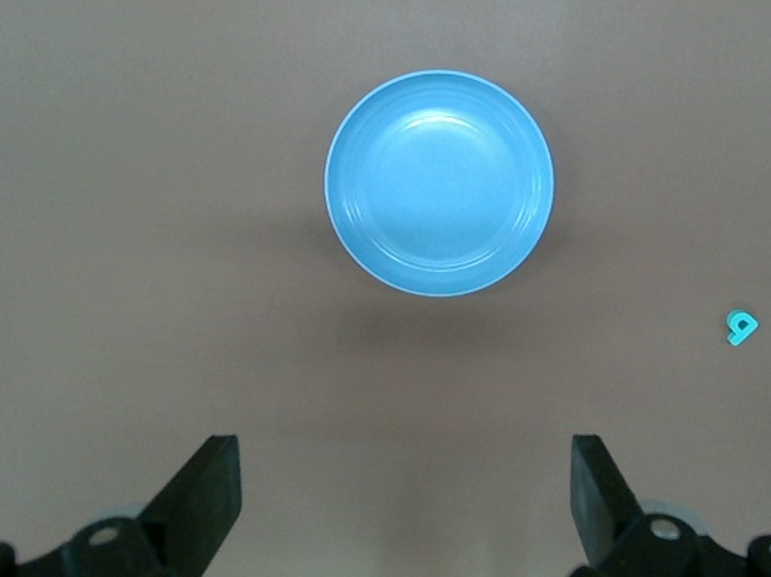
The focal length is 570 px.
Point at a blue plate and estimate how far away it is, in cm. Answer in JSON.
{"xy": [440, 176], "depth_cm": 50.7}
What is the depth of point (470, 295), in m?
0.53
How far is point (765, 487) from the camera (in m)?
0.58
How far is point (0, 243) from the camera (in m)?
0.53
